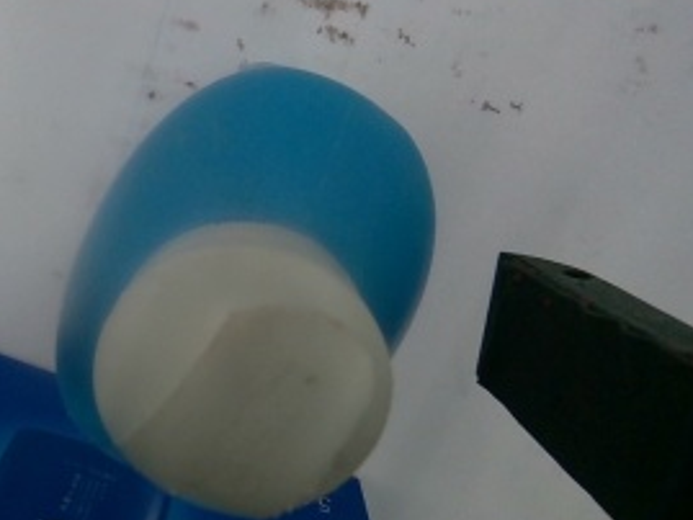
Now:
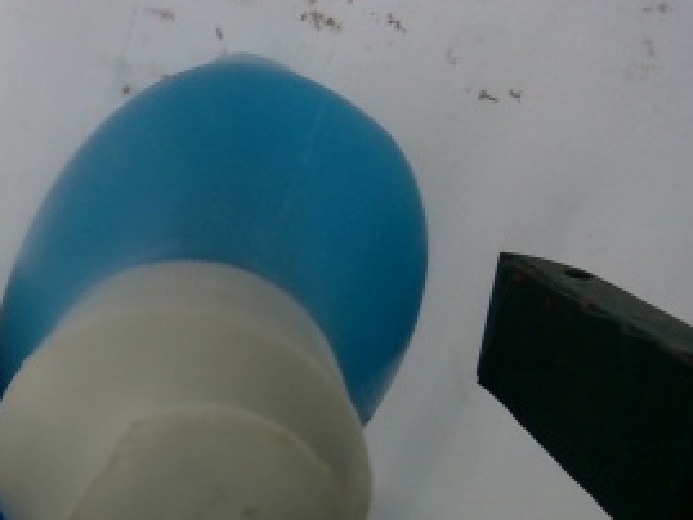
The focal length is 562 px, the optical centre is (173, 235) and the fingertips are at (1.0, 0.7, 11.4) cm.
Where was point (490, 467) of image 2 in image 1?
[488, 461]
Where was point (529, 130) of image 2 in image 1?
[529, 139]
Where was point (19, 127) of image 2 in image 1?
[49, 128]
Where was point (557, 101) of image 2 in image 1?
[555, 113]
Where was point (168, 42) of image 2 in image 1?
[193, 51]
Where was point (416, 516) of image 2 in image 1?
[415, 508]
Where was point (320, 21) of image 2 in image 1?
[335, 35]
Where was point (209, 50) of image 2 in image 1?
[231, 59]
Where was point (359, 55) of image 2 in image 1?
[370, 67]
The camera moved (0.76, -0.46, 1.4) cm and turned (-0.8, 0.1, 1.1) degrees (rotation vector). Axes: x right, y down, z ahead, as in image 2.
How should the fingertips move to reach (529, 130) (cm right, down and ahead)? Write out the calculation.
Same point in image 1: (529, 139)
Lens distortion: small
With the camera's turn undone = (529, 139) rotated by (0.8, -0.1, -1.1) degrees = (527, 124)
Parallax in y = 124 - 130 = -6 px, too small to triangulate
Depth by eye ≈ 21.1 cm
Right of the camera = (x - centre x) × depth / focal length = (529 - 173) × 21.1 / 562 = 13.4 cm
Down from the camera = (y - centre y) × depth / focal length = (130 - 235) × 21.1 / 562 = -3.9 cm
Offset = (right, down, depth) - fingertips = (13.4, -3.9, 21.1) - (1.0, 0.7, 11.4) = (12.4, -4.6, 9.7) cm
Would the fingertips close on that exact spot? no
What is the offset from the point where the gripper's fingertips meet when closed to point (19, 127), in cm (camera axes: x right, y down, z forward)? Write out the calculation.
Same point in image 1: (49, 128)
Lens distortion: small
With the camera's turn undone = (49, 128) rotated by (0.8, -0.1, -1.1) degrees = (46, 122)
Parallax in x = 46 - 19 = 27 px
Pixels from centre = 46 - 173 = -127 px
Depth = (focal length × move right - pixels from centre × move ahead) / parallax = (562 × 0.76 - (-127) × 1.4) / 27 = (427.12 - (-177.8)) / 27 = 604.92 / 27 = 22.4 cm
Right of the camera = (x - centre x) × depth / focal length = (19 - 173) × 22.4 / 562 = -6.1 cm
Down from the camera = (y - centre y) × depth / focal length = (127 - 235) × 22.4 / 562 = -4.3 cm
Offset = (right, down, depth) - fingertips = (-6.1, -4.3, 22.4) - (1.0, 0.7, 11.4) = (-7.1, -5.0, 11.0) cm
Would the fingertips close on that exact spot? no
